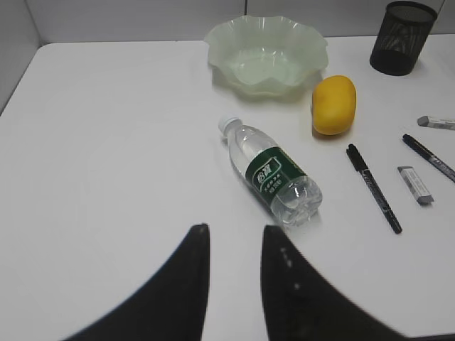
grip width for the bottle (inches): 2.2
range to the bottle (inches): 15.0
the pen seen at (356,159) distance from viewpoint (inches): 18.7
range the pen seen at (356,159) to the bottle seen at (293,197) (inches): 5.7
